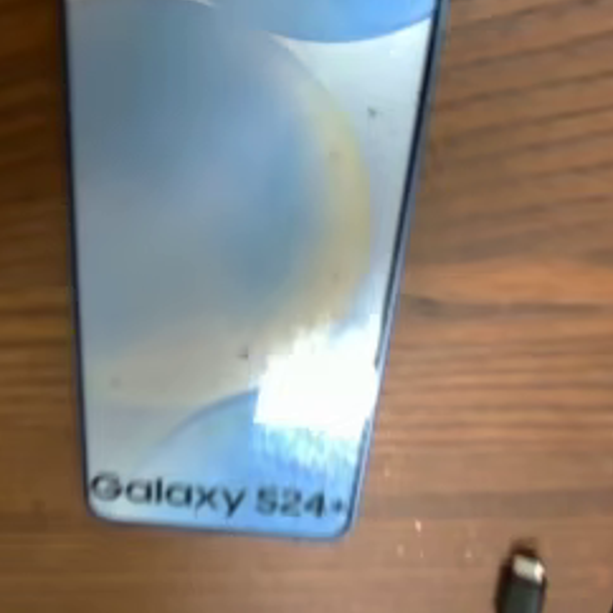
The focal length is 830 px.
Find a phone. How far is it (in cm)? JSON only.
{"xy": [254, 18], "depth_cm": 16.1}
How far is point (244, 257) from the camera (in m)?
0.188
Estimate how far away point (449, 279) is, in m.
0.196
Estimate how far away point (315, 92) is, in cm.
16.7
